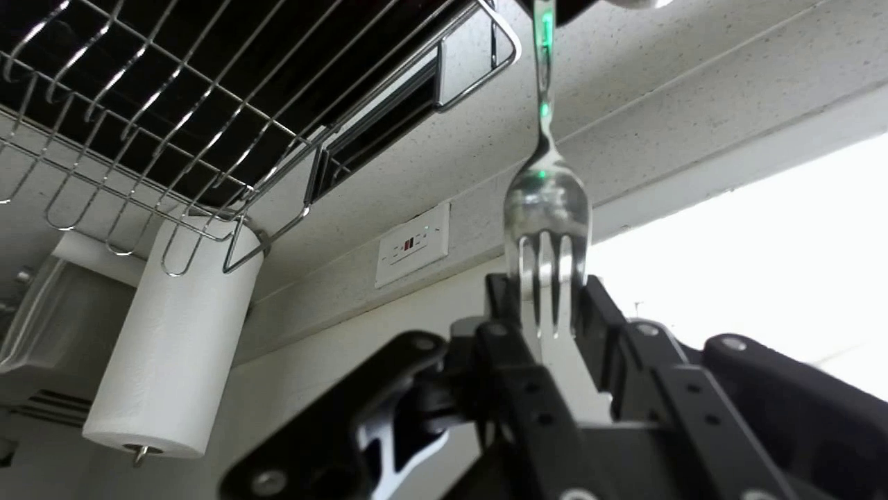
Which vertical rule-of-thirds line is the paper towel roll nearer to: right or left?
Left
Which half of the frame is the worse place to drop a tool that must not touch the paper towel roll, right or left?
Left
